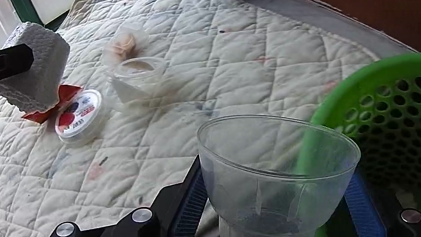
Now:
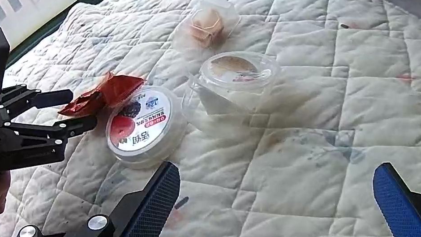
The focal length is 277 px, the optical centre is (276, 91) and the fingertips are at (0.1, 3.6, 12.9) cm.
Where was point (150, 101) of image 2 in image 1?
[85, 100]
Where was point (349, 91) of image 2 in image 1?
[216, 74]
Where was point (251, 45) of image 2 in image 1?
[155, 54]
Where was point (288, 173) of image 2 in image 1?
[168, 131]
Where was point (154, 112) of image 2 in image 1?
[87, 106]
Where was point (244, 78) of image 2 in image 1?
[139, 71]
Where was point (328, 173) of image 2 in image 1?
[194, 127]
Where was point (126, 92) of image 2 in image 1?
[69, 96]
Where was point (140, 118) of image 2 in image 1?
[78, 111]
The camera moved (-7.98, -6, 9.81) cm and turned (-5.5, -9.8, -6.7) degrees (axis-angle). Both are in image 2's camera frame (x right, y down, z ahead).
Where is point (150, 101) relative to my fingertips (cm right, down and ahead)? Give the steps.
In image 1: (85, 100)
Lens distortion: too large to triangulate
Depth: about 26.8 cm
Right of the camera: about -13.2 cm
Down from the camera: about 1.1 cm
Offset = (right, down, depth) - fingertips = (-13.2, 1.1, 26.8) - (0.1, 3.6, 12.9) = (-13.3, -2.5, 13.9) cm
Between the fingers? no
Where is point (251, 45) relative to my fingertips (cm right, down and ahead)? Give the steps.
In image 1: (155, 54)
Lens distortion: too large to triangulate
Depth: about 32.0 cm
Right of the camera = (x - centre x) * depth / focal length = (251 - 276) * 32.0 / 277 = -2.9 cm
Down from the camera = (y - centre y) * depth / focal length = (45 - 91) * 32.0 / 277 = -5.3 cm
Offset = (right, down, depth) - fingertips = (-2.9, -5.3, 32.0) - (0.1, 3.6, 12.9) = (-3.0, -8.9, 19.1) cm
Between the fingers? no
